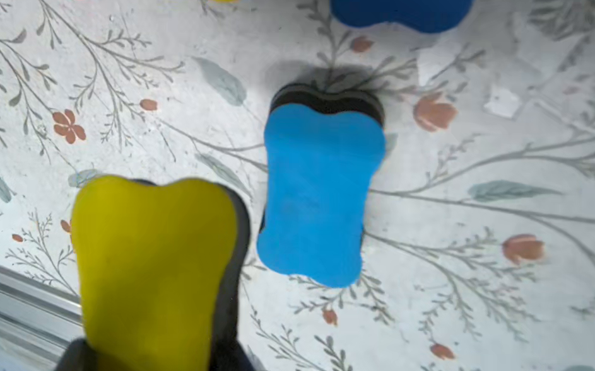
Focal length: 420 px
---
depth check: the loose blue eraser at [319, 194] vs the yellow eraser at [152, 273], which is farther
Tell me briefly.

The loose blue eraser, by depth.

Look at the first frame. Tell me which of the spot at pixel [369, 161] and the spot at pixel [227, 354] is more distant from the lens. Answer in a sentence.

The spot at pixel [369, 161] sits farther back.

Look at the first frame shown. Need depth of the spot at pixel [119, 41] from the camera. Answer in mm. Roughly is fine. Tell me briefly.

Looks like 160 mm.

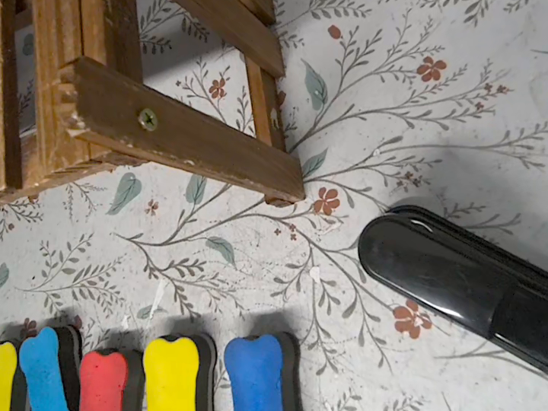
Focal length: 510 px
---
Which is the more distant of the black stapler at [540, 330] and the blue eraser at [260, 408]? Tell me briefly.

Looks like the blue eraser.

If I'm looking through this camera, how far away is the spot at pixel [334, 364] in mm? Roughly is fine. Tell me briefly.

Approximately 284 mm.

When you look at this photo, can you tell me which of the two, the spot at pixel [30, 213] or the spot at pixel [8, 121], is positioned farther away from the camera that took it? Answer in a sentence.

That would be the spot at pixel [30, 213].

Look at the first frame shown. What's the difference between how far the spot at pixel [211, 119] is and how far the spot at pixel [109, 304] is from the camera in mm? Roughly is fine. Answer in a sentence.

My estimate is 88 mm.

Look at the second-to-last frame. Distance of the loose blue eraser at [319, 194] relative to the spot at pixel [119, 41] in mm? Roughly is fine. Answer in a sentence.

It comes to 97 mm.

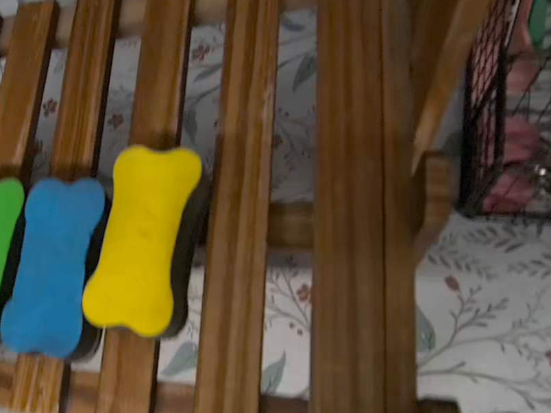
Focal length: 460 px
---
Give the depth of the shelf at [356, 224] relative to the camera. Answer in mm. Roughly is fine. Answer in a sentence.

It's roughly 190 mm from the lens.

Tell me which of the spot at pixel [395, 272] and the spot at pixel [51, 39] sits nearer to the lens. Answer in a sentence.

The closer one is the spot at pixel [395, 272].

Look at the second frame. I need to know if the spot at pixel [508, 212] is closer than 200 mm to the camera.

No.

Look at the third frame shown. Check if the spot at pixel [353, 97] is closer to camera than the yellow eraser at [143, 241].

No.

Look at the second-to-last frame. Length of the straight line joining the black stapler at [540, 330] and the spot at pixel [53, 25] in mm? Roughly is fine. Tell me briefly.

Roughly 215 mm.

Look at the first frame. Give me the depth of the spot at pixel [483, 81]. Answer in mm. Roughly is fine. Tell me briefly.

Around 157 mm.

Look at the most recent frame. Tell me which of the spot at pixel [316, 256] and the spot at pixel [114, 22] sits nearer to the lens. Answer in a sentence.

The spot at pixel [316, 256] is closest.

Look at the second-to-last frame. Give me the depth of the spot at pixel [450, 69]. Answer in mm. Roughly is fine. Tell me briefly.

About 273 mm from the camera.

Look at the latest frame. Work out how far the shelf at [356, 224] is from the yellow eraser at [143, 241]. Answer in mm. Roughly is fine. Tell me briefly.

Around 80 mm, point to point.

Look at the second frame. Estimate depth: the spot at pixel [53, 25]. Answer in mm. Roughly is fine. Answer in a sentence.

That's 193 mm.

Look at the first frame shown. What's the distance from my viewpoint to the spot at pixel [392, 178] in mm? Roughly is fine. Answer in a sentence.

It's roughly 179 mm from the lens.

